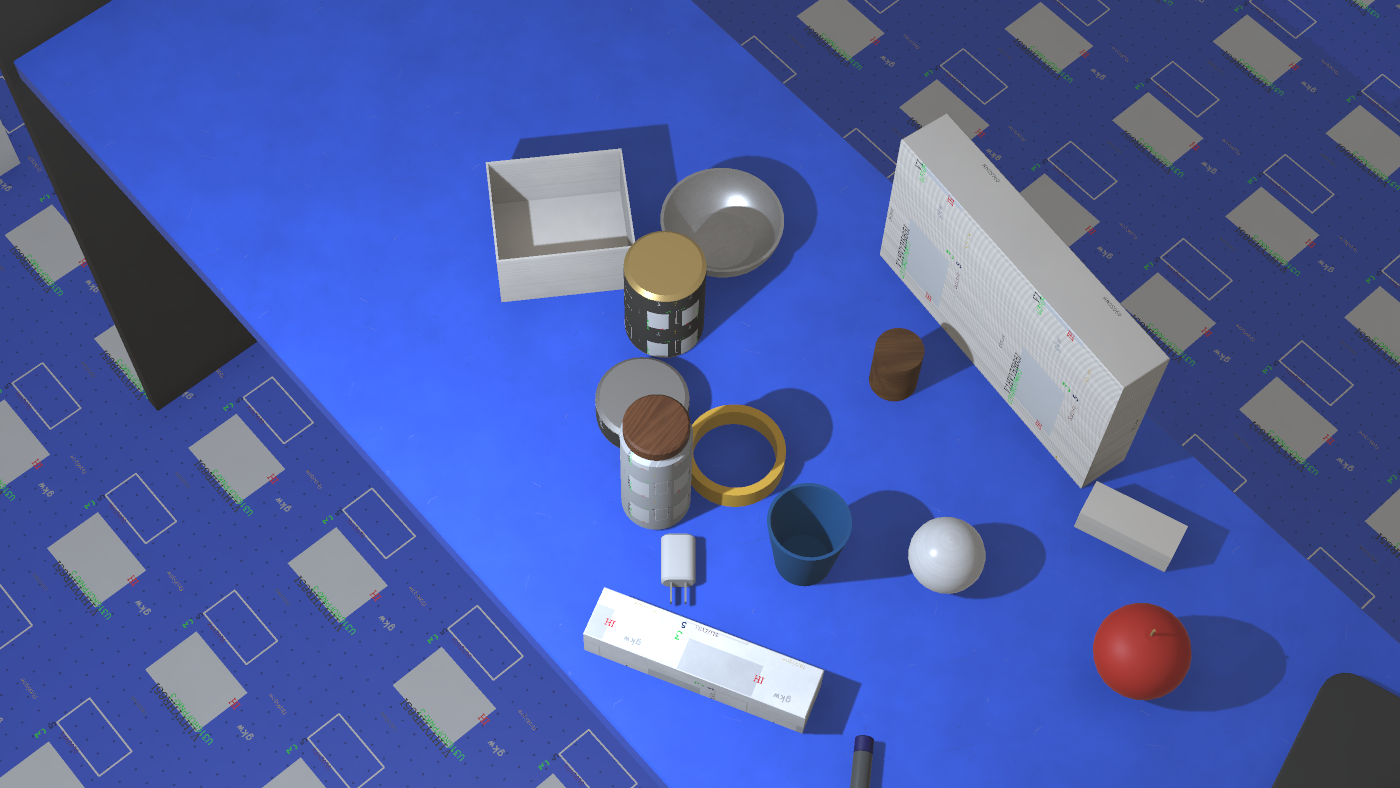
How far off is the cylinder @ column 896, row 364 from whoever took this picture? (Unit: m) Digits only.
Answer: 1.88
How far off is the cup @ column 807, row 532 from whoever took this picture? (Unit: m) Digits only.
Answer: 1.85
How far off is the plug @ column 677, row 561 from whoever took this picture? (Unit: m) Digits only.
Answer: 1.82
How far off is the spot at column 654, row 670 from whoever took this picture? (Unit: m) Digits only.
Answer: 1.78
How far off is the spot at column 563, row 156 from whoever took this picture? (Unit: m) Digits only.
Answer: 1.96
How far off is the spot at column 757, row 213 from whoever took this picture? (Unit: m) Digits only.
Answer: 2.00
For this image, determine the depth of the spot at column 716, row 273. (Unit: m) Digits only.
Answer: 1.94
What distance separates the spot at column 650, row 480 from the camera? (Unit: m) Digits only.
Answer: 1.77
